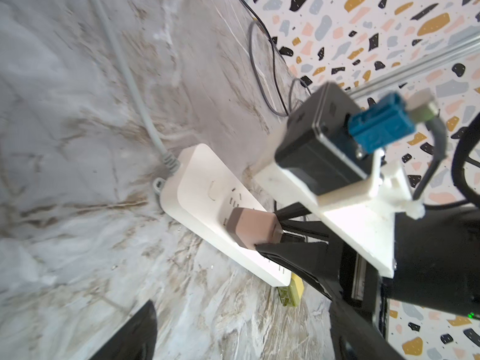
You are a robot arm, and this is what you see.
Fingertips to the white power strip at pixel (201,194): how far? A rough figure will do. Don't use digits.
Twelve centimetres.
